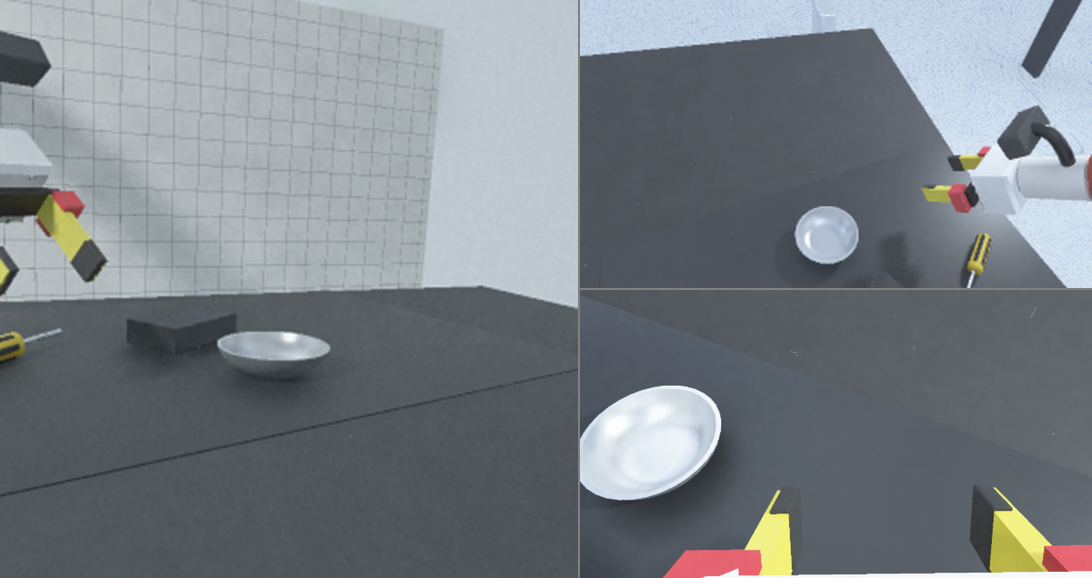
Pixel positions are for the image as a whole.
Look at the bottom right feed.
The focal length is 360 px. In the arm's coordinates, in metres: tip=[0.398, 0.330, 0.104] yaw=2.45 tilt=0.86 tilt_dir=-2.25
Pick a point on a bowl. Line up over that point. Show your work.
Bowl: at (649, 443)
Going straight down, the gripper lands at: (878, 574)
Gap right in the picture ~ -0.156 m
Gap up in the picture ~ 0.088 m
Picture right, in the arm's axes = (cos(yaw), sin(yaw)) = (cos(2.45), sin(2.45)) = (-0.770, 0.638)
Picture up, in the arm's axes = (-sin(yaw), cos(yaw)) = (-0.638, -0.770)
Move = gap right * picture right + gap up * picture up = -0.156 * (-0.770, 0.638) + 0.088 * (-0.638, -0.770) = (0.064, -0.167) m
Goal = tip + move = (0.398, 0.330) + (0.064, -0.167) = (0.462, 0.163) m
Distance to move = sqrt(0.064**2 + (-0.167)**2) = 0.179 m
Lined up before the move (within 0.02 m)? 0.179 >= 0.02, so no
